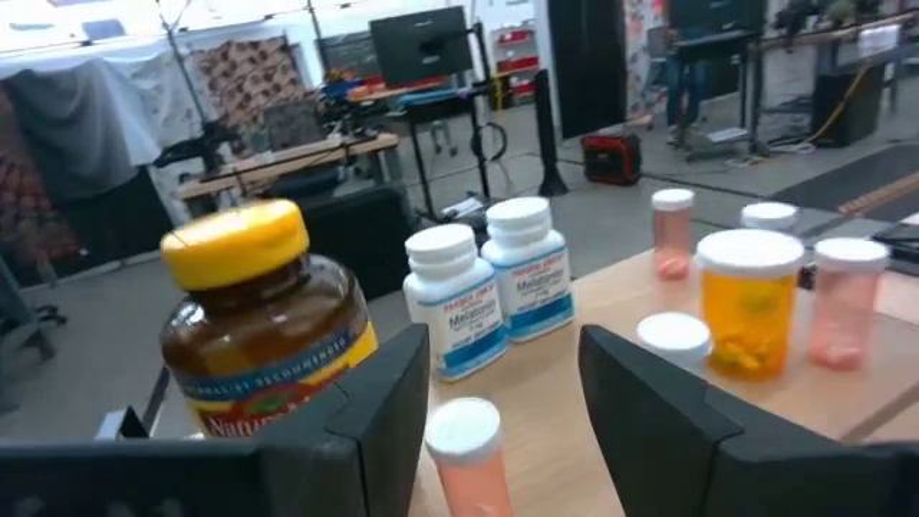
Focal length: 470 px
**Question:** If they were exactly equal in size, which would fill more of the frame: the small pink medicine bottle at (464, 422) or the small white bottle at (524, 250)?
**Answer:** the small pink medicine bottle

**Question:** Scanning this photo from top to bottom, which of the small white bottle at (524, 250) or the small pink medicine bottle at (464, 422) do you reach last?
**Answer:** the small pink medicine bottle

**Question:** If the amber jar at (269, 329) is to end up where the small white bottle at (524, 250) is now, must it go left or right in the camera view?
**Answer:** right

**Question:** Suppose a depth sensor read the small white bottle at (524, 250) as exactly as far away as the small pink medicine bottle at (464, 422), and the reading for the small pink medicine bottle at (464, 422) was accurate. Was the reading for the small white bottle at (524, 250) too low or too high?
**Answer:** too low

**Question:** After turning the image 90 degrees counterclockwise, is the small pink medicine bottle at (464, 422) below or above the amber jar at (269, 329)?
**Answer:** above

